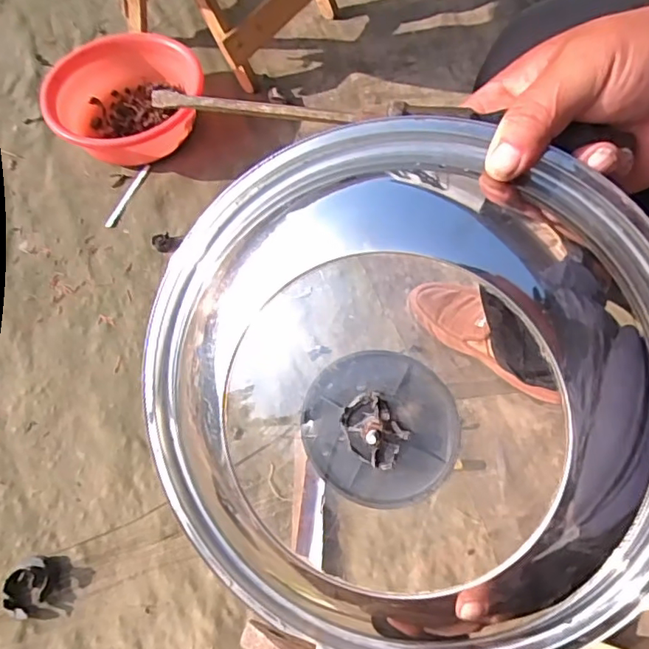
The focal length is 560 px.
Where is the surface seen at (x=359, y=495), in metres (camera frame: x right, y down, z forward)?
(0.016, 0.079, 0.255)

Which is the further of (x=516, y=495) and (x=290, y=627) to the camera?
(x=516, y=495)

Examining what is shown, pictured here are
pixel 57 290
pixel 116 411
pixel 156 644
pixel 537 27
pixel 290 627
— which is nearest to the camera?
pixel 290 627

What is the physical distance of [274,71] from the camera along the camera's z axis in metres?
1.055

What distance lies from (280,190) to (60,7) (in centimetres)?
113.2

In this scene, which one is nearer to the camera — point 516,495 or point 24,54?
point 516,495

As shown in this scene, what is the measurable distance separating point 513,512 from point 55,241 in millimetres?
768

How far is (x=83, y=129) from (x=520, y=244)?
0.917m

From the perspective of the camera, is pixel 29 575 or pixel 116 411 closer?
pixel 29 575

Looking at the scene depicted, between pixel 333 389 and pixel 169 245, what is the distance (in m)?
0.676

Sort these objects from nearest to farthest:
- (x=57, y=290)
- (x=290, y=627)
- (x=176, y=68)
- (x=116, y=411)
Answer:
(x=290, y=627) → (x=116, y=411) → (x=57, y=290) → (x=176, y=68)

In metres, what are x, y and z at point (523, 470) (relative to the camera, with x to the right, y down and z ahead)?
(0.246, 0.181, 0.686)

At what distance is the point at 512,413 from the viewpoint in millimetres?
721

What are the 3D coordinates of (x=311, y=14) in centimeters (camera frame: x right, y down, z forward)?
(-2.6, -61.7, 110.5)

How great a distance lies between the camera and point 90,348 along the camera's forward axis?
785 millimetres

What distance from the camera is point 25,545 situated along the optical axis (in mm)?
672

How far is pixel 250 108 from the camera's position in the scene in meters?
0.295

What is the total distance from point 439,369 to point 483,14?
0.771m

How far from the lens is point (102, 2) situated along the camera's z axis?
1.135 m

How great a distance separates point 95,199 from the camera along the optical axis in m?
0.916

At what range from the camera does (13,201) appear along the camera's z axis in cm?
91.3

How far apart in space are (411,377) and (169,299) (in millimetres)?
154

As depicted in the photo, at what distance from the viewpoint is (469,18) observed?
3.576ft
